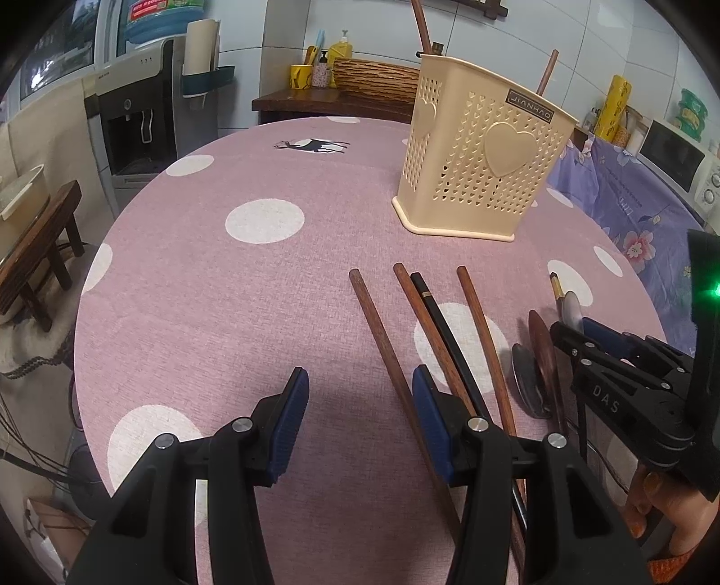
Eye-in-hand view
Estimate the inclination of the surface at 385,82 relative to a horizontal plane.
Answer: 79°
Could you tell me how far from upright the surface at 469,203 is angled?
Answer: 0°
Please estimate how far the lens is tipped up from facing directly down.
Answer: 42°
